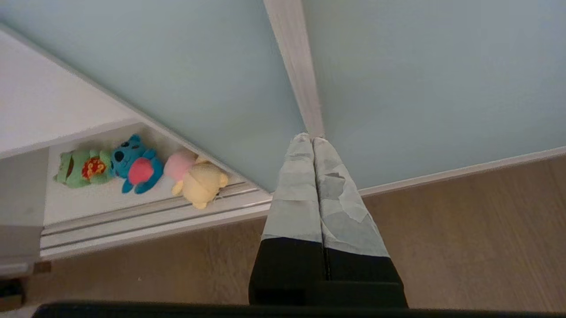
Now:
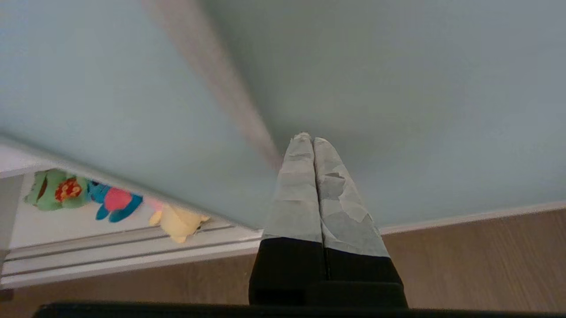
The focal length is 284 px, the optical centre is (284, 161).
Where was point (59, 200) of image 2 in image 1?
[86, 177]
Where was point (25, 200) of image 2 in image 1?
[55, 179]
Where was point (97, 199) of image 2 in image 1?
[121, 174]
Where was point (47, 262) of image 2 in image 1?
[80, 234]
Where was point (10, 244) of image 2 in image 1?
[44, 221]
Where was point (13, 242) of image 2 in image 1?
[46, 219]
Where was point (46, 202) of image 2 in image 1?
[75, 180]
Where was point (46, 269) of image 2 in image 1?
[79, 241]
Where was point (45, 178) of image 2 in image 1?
[71, 158]
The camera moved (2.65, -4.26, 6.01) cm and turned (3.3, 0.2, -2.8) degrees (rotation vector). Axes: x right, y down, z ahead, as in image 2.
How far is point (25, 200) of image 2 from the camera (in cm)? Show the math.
Same point in image 1: (55, 179)
Lens distortion: small
Corrected for the turn = (55, 179) rotated by (-3.3, -0.2, 2.8) degrees = (51, 184)
Shift in x = 51 - 25 = 26 px
Pixels from centre = 51 - 284 = -233 px
Depth = (focal length * move right - pixels from centre * move ahead) / shift = (284 * 2.65 - (-233) * 6.01) / 26 = (752.6 - (-1400.33)) / 26 = 2152.93 / 26 = 82.8 cm
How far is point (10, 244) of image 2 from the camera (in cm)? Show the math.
Same point in image 1: (44, 221)
Lens distortion: small
Corrected for the turn = (44, 221) rotated by (-3.3, -0.2, 2.8) degrees = (36, 226)
Shift in x = 36 - 10 = 26 px
Pixels from centre = 36 - 284 = -248 px
Depth = (focal length * move right - pixels from centre * move ahead) / shift = (284 * 2.65 - (-248) * 6.01) / 26 = (752.6 - (-1490.48)) / 26 = 2243.08 / 26 = 86.3 cm
